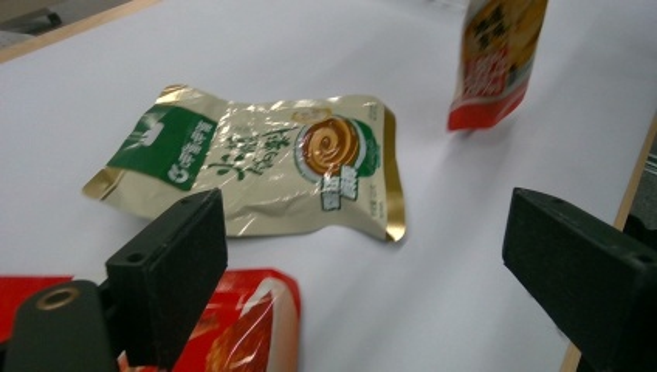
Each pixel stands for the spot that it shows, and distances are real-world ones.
Find the distance between the point at (285,138) and the point at (175,247).
16.2 centimetres
How far from the camera would you say the point at (175,247) is?
7.2 centimetres
farther from camera: the point at (481,72) than the point at (307,70)? Yes or no?
No
The point at (192,230) — depth?
7.9 centimetres
So how far away from us is the point at (59,50) in this picture?
34.0 centimetres
Checking: how far is the point at (481,72) from the point at (264,279)?
17.2 centimetres
